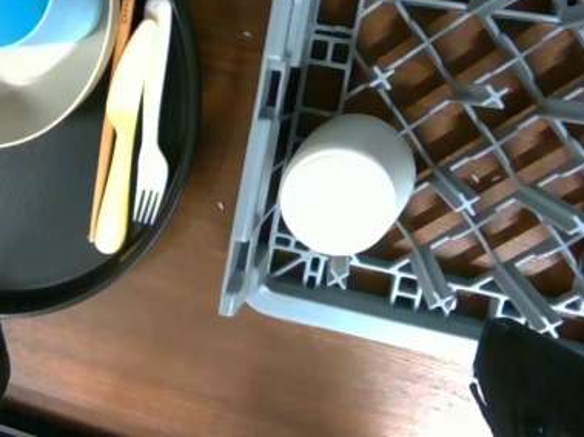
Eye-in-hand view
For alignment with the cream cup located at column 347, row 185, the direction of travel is right.
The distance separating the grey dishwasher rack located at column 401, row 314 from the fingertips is twenty-seven centimetres.
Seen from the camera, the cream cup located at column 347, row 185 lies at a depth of twenty-four centimetres.
